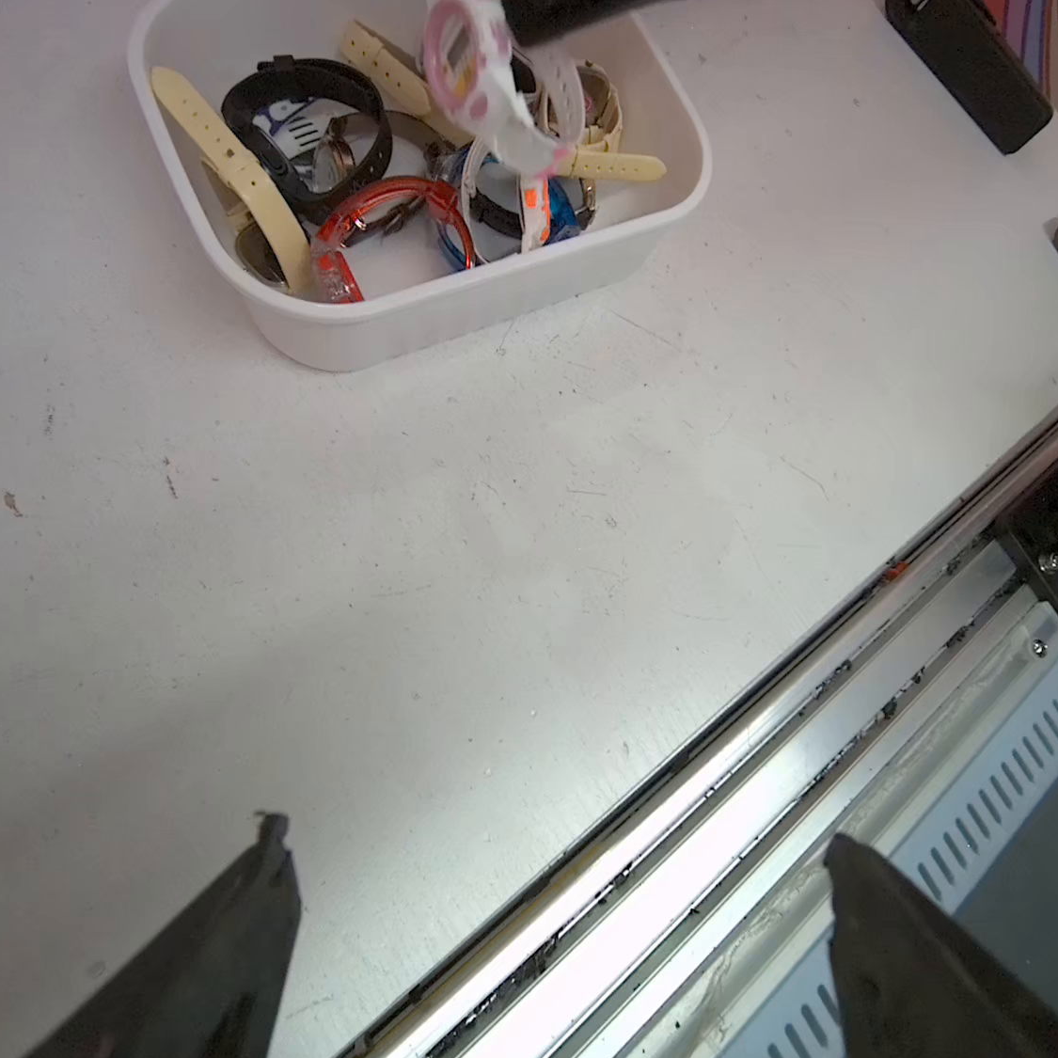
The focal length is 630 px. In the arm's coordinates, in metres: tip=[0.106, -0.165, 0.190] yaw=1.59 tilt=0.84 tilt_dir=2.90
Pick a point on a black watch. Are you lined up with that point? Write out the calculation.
Black watch: pixel (291, 76)
Where the gripper would land if it went straight down: (434, 803)
Gap right in the picture ≈ -0.086 m
Gap up in the picture ≈ 0.299 m
Picture right, in the arm's axes = (cos(yaw), sin(yaw)) = (cos(1.59), sin(1.59)) = (-0.019, 1.000)
Picture up, in the arm's axes = (-sin(yaw), cos(yaw)) = (-1.000, -0.019)
Move = gap right * picture right + gap up * picture up = -0.086 * (-0.019, 1.000) + 0.299 * (-1.000, -0.019) = (-0.297, -0.092) m
Target = tip + move = (0.106, -0.165) + (-0.297, -0.092) = (-0.191, -0.257) m
Distance to move = sqrt((-0.297)^2 + (-0.092)^2) = 0.311 m
Lined up (within 0.02 m)? 0.311 >= 0.02, so no
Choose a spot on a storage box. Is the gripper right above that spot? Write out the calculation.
Storage box: pixel (215, 25)
Where the gripper would land if it went straight down: (434, 803)
Gap right in the picture ≈ -0.116 m
Gap up in the picture ≈ 0.298 m
Picture right, in the arm's axes = (cos(yaw), sin(yaw)) = (cos(1.59), sin(1.59)) = (-0.019, 1.000)
Picture up, in the arm's axes = (-sin(yaw), cos(yaw)) = (-1.000, -0.019)
Move = gap right * picture right + gap up * picture up = -0.116 * (-0.019, 1.000) + 0.298 * (-1.000, -0.019) = (-0.296, -0.122) m
Target = tip + move = (0.106, -0.165) + (-0.296, -0.122) = (-0.190, -0.287) m
Distance to move = sqrt((-0.296)^2 + (-0.122)^2) = 0.320 m
Lined up (within 0.02 m)? 0.320 >= 0.02, so no
